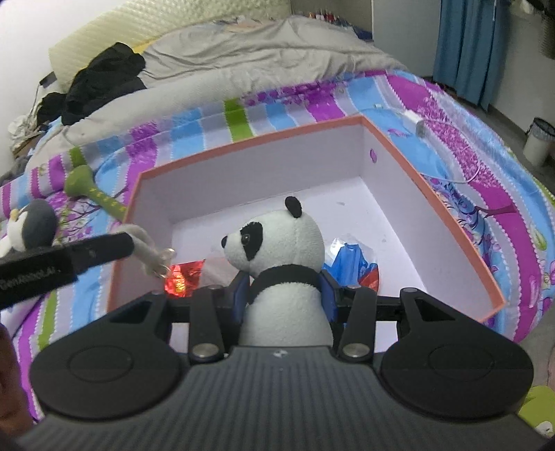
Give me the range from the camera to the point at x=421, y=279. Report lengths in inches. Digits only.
10.9

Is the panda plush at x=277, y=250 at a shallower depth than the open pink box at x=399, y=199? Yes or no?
Yes

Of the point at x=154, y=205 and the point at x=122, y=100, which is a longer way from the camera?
point at x=122, y=100

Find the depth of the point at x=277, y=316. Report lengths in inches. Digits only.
4.3

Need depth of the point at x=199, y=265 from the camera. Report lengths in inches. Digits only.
13.0

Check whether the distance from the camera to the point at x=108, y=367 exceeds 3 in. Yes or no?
No

